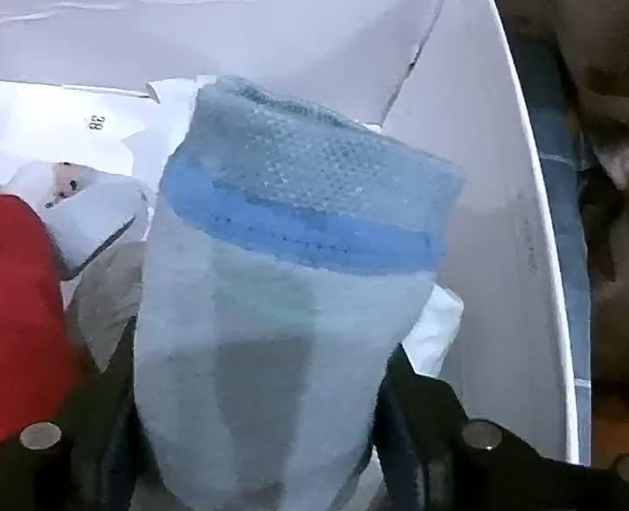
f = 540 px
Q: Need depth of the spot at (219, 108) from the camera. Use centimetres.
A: 7 centimetres.
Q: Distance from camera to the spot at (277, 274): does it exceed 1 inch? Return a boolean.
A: True
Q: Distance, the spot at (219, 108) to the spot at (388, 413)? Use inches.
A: 2 inches.
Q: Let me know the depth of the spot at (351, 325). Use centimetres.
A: 8 centimetres.
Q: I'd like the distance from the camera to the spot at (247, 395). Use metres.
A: 0.08 metres.
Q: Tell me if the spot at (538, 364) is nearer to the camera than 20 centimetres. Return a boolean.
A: True
